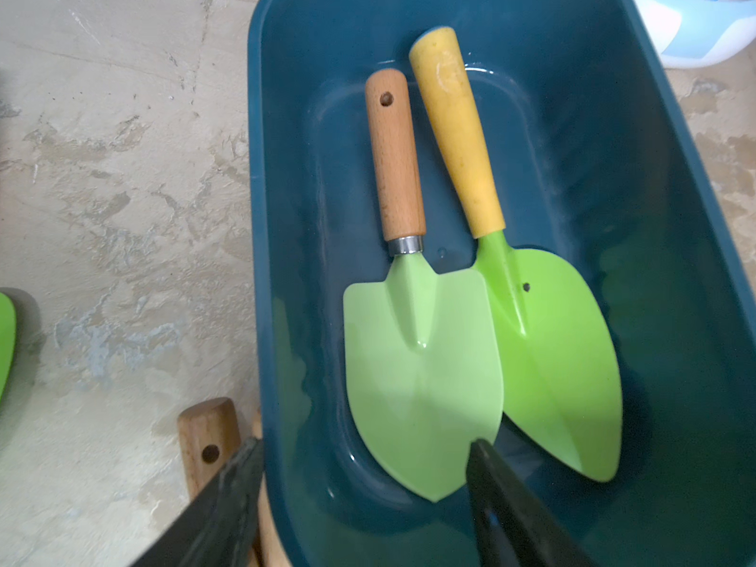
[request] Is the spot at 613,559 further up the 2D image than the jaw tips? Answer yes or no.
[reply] no
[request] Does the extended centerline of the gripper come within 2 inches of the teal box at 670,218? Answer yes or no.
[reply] no
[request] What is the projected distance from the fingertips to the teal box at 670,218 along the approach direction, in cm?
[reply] 5.9 centimetres
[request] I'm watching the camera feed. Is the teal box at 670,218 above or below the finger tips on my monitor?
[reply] above
